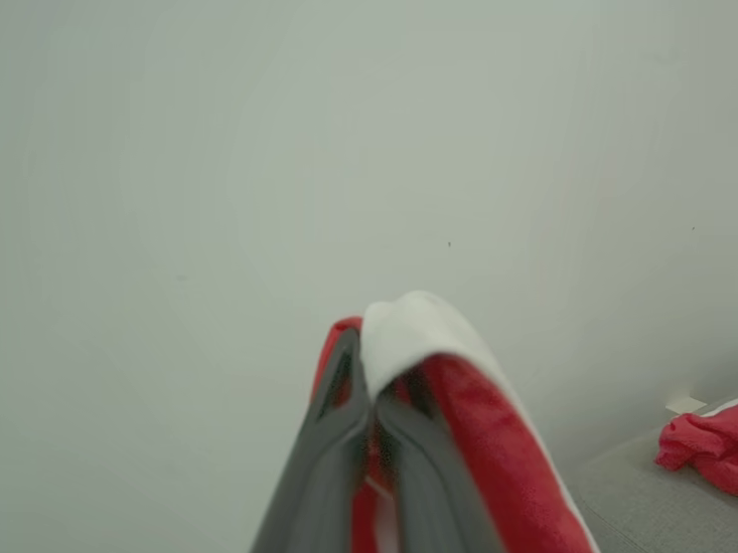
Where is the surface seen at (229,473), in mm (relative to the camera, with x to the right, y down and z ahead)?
(-190, 268, 647)

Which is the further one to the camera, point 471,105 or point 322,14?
point 471,105

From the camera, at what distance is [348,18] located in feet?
1.95

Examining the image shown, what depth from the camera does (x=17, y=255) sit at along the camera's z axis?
49.2 centimetres

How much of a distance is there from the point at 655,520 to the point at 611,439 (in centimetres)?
52.5

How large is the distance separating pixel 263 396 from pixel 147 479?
176 mm

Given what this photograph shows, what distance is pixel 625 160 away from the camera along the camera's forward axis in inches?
33.25

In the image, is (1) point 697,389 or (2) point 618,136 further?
(1) point 697,389

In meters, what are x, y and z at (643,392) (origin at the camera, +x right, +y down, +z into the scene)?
(0.582, 0.247, 1.029)

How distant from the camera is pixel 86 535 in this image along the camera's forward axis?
57.9cm

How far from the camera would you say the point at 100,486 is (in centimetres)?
57.5

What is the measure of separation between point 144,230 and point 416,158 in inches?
14.00

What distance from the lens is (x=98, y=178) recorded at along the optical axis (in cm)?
51.1

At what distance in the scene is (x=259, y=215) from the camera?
1.949 ft

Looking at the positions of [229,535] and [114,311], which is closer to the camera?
[114,311]

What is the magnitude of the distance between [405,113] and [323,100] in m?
0.11

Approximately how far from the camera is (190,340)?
588 mm

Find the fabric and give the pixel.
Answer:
(490,484)
